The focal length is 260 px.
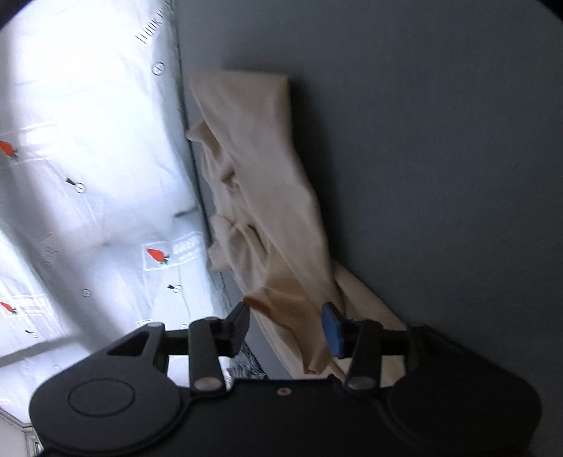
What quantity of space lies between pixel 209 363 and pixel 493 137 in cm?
9.3

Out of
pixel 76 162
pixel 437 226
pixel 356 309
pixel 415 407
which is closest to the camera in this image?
pixel 415 407

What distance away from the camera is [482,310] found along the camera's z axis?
0.06 meters

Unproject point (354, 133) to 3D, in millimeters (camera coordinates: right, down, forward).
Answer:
(25, -42, 93)

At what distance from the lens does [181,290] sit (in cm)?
70.8

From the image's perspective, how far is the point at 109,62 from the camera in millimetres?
329

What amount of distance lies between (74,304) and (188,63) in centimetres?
66.0

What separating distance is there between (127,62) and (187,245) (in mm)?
477

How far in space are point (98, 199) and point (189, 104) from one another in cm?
28.5

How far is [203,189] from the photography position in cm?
53.3

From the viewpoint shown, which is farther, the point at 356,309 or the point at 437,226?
the point at 356,309

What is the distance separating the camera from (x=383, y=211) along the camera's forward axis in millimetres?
94

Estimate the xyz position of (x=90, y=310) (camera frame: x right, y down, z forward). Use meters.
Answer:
(-0.557, 0.194, 0.564)

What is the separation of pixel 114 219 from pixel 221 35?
0.49m

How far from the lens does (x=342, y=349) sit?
89 mm

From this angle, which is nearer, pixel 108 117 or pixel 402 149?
pixel 402 149

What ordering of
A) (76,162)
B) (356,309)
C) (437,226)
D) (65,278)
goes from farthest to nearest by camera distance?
(65,278), (76,162), (356,309), (437,226)

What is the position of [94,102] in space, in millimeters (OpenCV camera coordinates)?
(-384, -276, 354)

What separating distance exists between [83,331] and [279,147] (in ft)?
2.74

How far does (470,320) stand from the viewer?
0.07m

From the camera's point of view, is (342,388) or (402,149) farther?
(402,149)

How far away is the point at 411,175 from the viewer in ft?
0.25

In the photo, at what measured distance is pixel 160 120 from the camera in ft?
1.53
